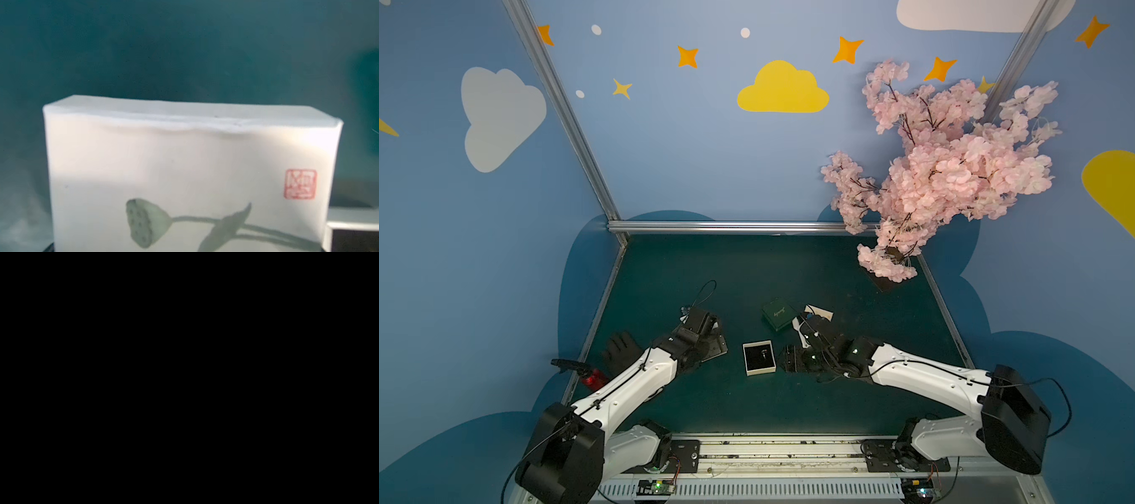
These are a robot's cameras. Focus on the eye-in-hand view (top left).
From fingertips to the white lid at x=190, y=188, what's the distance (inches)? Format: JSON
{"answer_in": 1.5}

